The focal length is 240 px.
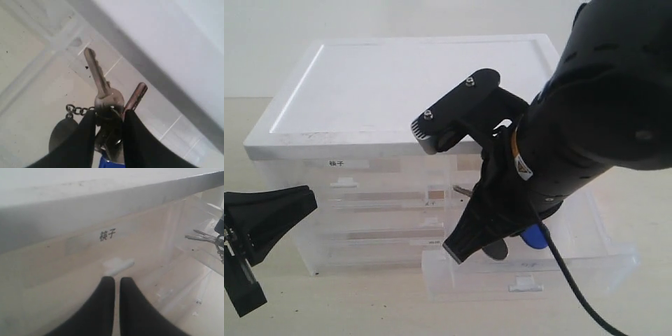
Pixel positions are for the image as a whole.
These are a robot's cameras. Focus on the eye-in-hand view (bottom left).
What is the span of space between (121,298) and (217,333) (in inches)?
12.76

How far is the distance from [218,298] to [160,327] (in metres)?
0.407

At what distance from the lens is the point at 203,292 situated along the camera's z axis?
0.447 metres

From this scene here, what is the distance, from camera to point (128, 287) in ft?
0.339

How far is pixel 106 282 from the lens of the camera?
0.108m

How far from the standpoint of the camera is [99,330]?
0.070 meters

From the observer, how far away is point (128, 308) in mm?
86

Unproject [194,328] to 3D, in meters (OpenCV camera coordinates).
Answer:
(0.126, 0.115, 0.369)

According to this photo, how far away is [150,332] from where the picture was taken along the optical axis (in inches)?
2.71

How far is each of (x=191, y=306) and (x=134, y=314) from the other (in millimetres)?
358

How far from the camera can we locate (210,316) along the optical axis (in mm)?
392

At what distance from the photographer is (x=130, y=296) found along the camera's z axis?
0.094m

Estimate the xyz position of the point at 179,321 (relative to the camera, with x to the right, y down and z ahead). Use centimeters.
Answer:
(10.6, 10.8, 37.6)
